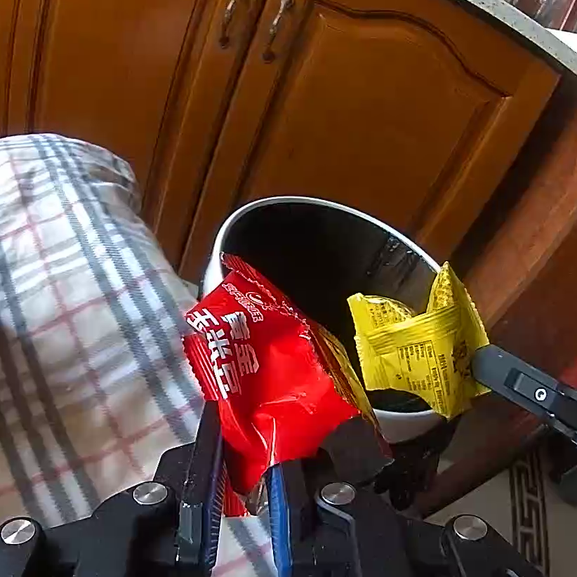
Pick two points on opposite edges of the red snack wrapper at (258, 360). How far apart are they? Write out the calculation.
Actual size ~ 3.5 cm
Endpoints: (203, 392), (318, 326)
Size in the image = sqrt((318 - 203)**2 + (392 - 326)**2) = 133 px
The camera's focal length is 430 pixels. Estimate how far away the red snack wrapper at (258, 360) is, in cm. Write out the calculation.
Distance from the camera = focal length * actual size / size in the image = 430 * 3.5 / 133 = 11.3 cm
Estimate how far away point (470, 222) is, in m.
0.646
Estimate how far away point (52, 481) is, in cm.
16.1
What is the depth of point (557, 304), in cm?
47.2
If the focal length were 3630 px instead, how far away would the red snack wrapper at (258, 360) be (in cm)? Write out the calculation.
Distance from the camera = focal length * actual size / size in the image = 3630 * 3.5 / 133 = 95.5 cm
